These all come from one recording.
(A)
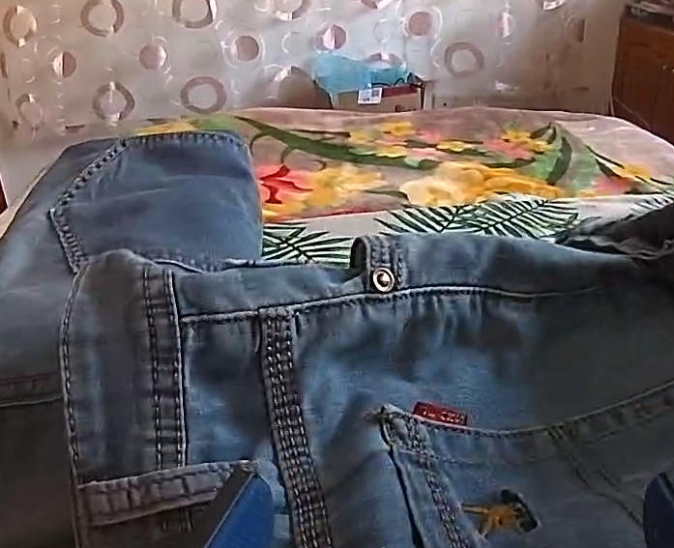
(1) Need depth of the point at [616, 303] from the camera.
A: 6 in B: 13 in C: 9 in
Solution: C
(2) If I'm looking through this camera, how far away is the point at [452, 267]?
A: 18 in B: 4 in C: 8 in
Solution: C
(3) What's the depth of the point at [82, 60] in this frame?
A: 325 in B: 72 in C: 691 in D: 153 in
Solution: B
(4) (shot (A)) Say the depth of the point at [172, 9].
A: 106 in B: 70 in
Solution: B
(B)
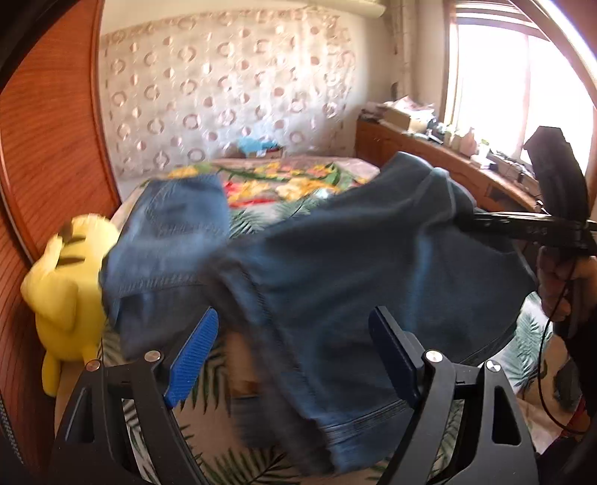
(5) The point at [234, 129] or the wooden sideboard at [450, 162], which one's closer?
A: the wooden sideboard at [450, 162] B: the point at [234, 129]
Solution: A
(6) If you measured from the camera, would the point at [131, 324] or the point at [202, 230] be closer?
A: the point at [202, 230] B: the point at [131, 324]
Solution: B
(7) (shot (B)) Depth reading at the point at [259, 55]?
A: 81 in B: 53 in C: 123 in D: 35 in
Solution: B
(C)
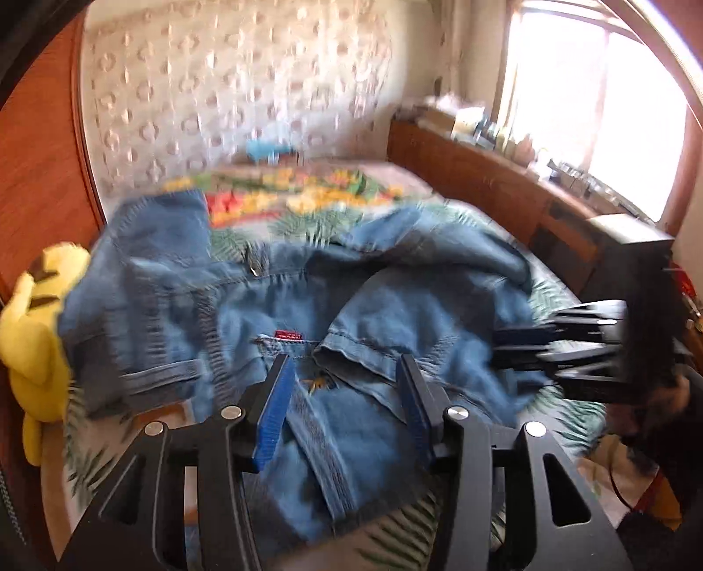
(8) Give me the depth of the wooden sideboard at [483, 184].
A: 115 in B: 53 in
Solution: B
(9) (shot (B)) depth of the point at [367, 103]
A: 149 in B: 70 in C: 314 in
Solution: B
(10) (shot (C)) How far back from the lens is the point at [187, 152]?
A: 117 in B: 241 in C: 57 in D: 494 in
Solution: C
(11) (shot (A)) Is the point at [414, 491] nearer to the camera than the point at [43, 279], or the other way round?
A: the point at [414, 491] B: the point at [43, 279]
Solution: A
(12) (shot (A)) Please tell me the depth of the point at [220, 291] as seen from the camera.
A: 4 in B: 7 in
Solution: B
